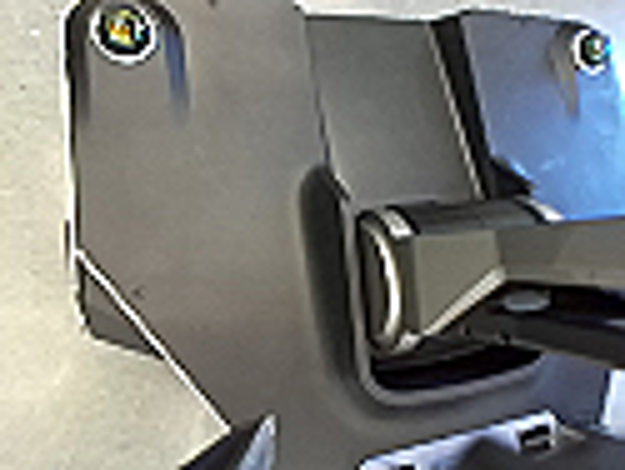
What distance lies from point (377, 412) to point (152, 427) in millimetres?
429

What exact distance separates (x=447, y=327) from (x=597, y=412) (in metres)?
0.308

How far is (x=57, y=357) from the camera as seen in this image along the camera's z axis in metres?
0.663

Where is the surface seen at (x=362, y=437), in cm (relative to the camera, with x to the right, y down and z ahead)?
(4.5, 18.0, 40.1)

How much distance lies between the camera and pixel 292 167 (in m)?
0.429

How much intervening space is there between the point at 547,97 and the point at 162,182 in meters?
0.453

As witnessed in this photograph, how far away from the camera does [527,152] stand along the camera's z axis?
1.688 feet

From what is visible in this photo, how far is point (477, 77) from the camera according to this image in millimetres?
515

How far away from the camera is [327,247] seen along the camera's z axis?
0.403m

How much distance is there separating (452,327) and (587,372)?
0.283m

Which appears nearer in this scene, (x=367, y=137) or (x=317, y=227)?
(x=317, y=227)

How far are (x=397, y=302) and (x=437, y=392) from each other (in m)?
0.115

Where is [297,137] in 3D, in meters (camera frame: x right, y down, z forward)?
(-0.014, -0.094, 0.437)

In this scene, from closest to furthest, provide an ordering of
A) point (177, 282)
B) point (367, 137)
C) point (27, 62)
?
point (177, 282) < point (367, 137) < point (27, 62)

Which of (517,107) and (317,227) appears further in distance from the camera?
(517,107)

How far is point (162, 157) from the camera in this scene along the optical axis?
1.334ft

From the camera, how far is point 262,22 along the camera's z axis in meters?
0.452

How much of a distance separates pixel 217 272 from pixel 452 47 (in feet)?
1.263

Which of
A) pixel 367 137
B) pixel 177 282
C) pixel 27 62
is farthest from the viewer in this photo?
pixel 27 62

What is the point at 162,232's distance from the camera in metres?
0.396

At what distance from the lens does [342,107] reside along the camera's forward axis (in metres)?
0.497

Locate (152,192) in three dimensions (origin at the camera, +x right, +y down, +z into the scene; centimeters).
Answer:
(-13.8, -3.7, 40.0)

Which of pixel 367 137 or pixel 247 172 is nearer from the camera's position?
pixel 247 172
